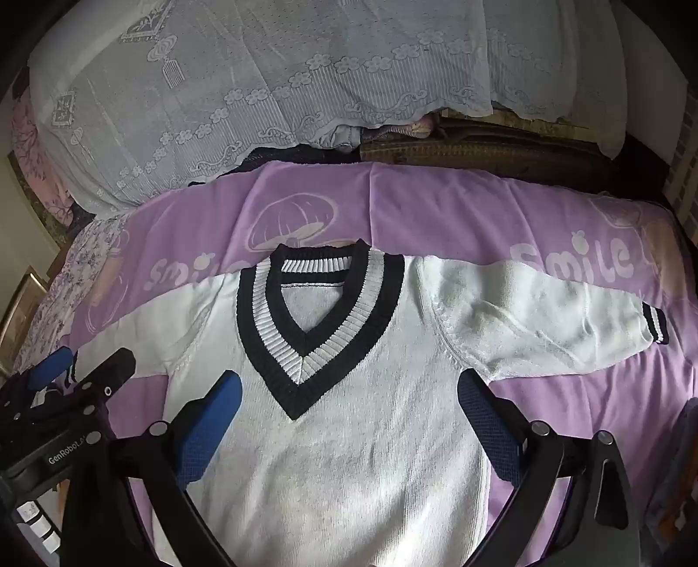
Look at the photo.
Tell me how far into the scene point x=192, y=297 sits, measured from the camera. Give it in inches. roughly 14.2 in
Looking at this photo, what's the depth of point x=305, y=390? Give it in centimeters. roughly 25.2 cm
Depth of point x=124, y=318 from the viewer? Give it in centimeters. roughly 34.6 cm
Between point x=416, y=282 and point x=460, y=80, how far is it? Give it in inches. roughly 16.7 in
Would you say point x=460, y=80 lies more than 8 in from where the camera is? yes
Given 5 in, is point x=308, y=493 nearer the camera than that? no
